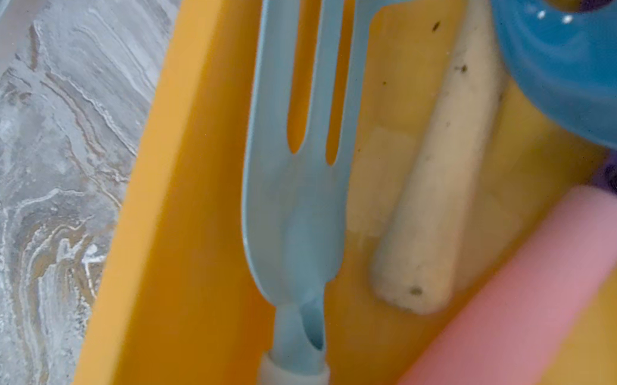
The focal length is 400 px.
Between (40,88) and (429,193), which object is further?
(40,88)

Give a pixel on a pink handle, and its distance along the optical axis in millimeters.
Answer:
[494,337], 94 millimeters

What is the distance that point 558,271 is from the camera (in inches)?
3.71

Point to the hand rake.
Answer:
[296,194]

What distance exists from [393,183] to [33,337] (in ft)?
0.452

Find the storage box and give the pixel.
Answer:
[178, 219]

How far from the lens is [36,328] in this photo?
0.455 ft

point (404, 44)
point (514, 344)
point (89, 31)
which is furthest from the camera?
point (89, 31)

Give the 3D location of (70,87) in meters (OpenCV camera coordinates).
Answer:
(-0.092, -0.038, 0.150)

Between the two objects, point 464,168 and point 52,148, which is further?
point 52,148

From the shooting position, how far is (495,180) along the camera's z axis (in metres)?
0.120

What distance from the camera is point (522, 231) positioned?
11.7cm

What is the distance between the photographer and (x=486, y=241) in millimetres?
118

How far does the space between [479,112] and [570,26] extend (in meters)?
0.029

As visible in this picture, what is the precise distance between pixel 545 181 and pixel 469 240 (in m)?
0.026

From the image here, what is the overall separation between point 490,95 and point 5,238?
0.174m

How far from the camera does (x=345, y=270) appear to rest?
12.3 centimetres

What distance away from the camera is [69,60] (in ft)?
0.498

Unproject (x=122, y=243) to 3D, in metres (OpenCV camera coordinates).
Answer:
(-0.031, 0.008, 0.064)

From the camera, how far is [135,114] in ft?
0.471
